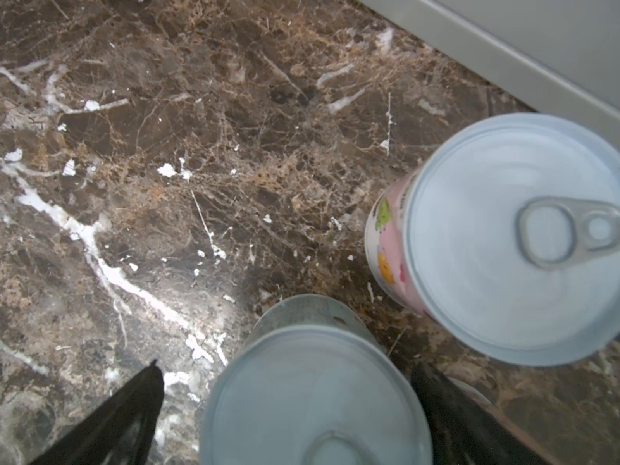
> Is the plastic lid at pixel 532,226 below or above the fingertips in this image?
The plastic lid at pixel 532,226 appears above the fingertips in the image.
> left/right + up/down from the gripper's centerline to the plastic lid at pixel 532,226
Shift it 3.2 inches to the right and 2.0 inches up.
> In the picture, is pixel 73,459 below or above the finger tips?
In the picture, pixel 73,459 is below the finger tips.
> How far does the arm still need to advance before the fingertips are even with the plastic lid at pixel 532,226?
0.5 inches forward.
